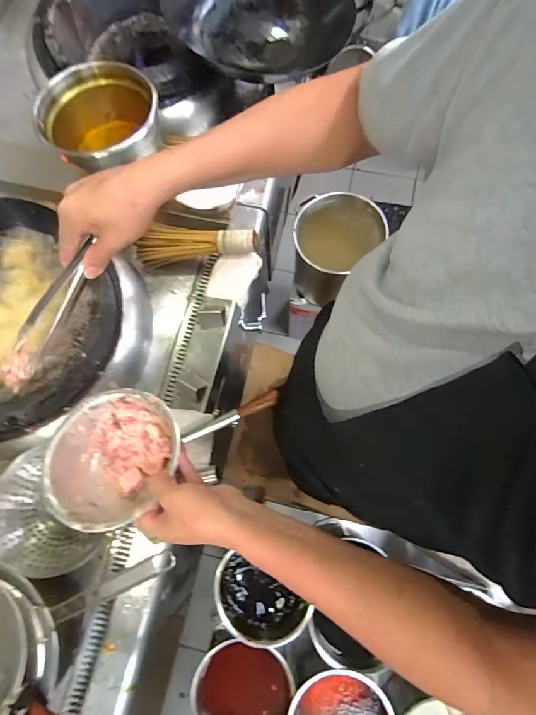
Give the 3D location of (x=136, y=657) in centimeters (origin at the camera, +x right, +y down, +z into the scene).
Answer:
(-24.0, 54.8, 69.1)

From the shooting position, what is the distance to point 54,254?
74.6 cm

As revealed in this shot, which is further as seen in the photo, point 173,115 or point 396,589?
point 173,115

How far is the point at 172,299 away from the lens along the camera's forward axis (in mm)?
912

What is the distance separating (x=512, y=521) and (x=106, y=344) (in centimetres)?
71.9

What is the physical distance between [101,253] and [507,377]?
1.252 feet

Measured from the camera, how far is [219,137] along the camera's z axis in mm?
369

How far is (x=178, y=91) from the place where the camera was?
92.6 cm

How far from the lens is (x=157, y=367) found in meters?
0.865

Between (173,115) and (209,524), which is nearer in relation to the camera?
(209,524)

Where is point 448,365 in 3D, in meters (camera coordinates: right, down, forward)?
(0.116, 0.005, 0.245)

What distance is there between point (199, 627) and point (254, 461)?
595mm

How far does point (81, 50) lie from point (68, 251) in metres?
0.851

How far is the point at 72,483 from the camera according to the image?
0.492 meters

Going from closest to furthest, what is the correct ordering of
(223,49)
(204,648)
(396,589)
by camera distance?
(396,589) → (223,49) → (204,648)

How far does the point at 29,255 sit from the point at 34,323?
0.343m

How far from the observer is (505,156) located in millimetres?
216

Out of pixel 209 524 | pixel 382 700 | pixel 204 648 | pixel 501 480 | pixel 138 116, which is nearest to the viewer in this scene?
pixel 501 480

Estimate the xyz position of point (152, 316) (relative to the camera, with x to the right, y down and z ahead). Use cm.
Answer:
(-27.8, -9.8, 91.6)

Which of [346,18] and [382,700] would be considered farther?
[346,18]

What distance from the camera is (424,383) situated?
0.263 meters

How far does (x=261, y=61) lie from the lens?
3.008 ft

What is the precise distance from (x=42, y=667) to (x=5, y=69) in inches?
55.59
